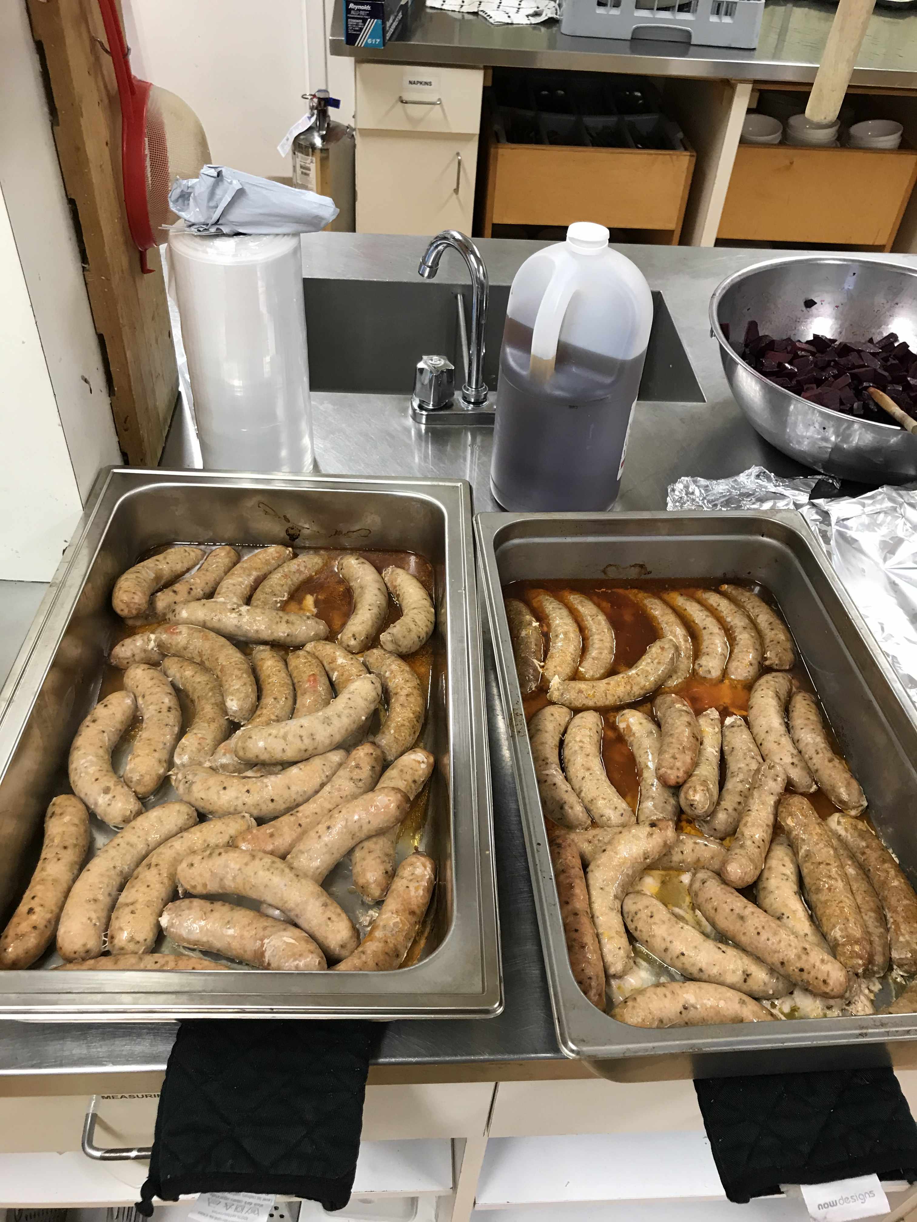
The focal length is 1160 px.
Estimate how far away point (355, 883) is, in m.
0.910
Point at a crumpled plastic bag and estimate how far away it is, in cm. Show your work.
Location: (247, 204)
Endpoints: (169, 196), (336, 214)
Apparent span = √((336 - 169)² + (214 - 196)²) = 168 px
Actual span ≈ 15.0 cm
Depth = focal length × actual span / apparent span = 1160 × 15.0 / 168 = 103.6 cm
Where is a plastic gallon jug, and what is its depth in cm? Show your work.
Location: (569, 375)
Endpoints: (547, 510), (593, 226)
Apparent span = √((593 - 547)² + (510 - 226)²) = 288 px
Actual span ≈ 27.6 cm
Depth = focal length × actual span / apparent span = 1160 × 27.6 / 288 = 111.2 cm
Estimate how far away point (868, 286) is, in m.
1.392
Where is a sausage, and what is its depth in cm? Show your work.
Location: (272, 892)
Endpoints: (186, 857), (358, 935)
Apparent span = √((358 - 186)² + (935 - 857)²) = 189 px
Actual span ≈ 14.3 cm
Depth = focal length × actual span / apparent span = 1160 × 14.3 / 189 = 87.8 cm
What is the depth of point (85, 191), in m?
1.007
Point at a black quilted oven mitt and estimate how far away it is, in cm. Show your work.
Location: (262, 1110)
Endpoints: (149, 1161), (367, 1068)
Apparent span = √((367 - 149)² + (1161 - 1068)²) = 237 px
Actual span ≈ 16.2 cm
Depth = focal length × actual span / apparent span = 1160 × 16.2 / 237 = 79.3 cm
